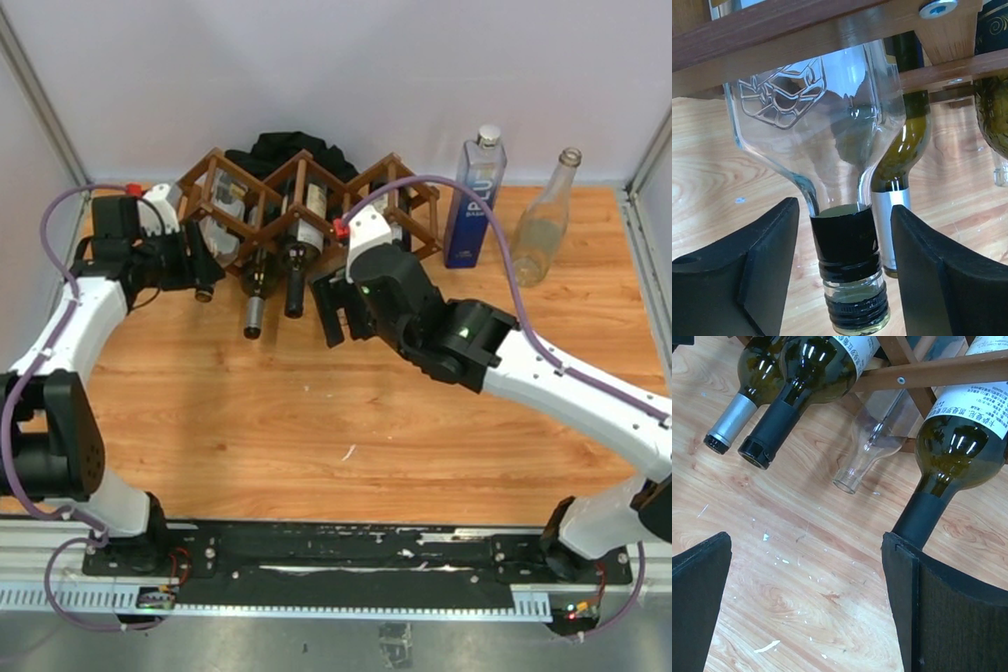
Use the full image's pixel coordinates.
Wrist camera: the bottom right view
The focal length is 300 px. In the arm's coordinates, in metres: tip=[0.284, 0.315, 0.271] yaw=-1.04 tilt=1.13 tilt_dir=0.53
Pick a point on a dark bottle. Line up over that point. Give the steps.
Dark bottle: pixel (950, 455)
Going straight down, the gripper lands at: (815, 567)
Offset right in the image ~ 0.109 m
Offset up in the image ~ 0.077 m
Image right, in the arm's axes = (cos(yaw), sin(yaw)) = (cos(-1.04), sin(-1.04)) = (0.506, -0.862)
Image up, in the arm's axes = (-sin(yaw), cos(yaw)) = (0.862, 0.506)
Move = offset right * image right + offset up * image up = 0.109 * (0.506, -0.862) + 0.077 * (0.862, 0.506) = (0.122, -0.055) m
New position = tip + move = (0.284, 0.315) + (0.122, -0.055) = (0.406, 0.260) m
Length of the move = sqrt(0.122**2 + (-0.055)**2) = 0.134 m
Lined up already (within 0.02 m)? 0.134 >= 0.02, so no
